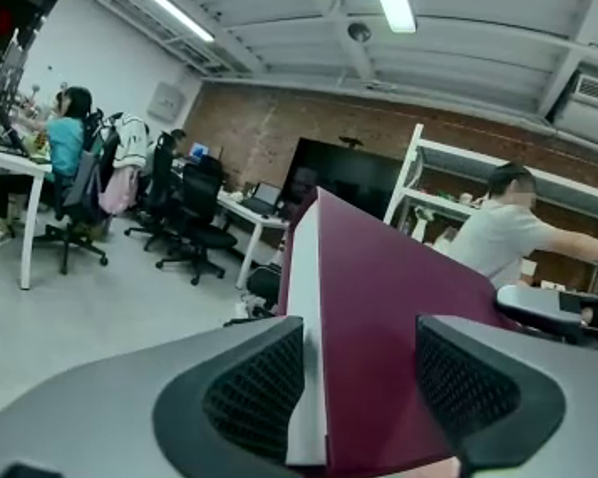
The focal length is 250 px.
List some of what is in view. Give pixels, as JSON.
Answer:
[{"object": "book", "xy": [371, 339]}]

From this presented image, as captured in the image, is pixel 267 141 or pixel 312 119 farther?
pixel 267 141

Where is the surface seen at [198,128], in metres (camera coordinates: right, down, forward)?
(-2.024, -2.039, 4.577)

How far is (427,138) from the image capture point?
2.36 m

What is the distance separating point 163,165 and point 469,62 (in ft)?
11.10

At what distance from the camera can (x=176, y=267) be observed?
2649 mm

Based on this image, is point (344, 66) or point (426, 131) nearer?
point (426, 131)

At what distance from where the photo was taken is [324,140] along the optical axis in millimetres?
3082

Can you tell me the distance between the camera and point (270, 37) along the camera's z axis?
287.7cm

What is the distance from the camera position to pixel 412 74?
240.2cm

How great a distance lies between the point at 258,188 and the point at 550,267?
329.6cm

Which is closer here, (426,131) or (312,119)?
(426,131)

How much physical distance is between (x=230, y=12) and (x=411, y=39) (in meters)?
2.40

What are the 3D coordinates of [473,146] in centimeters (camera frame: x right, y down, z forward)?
(181.3, -92.9, 209.5)

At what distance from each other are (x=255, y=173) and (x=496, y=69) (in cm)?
336.2

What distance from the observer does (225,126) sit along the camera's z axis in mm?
4145

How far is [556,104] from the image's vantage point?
1374 millimetres

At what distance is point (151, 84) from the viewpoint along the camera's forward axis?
3914mm
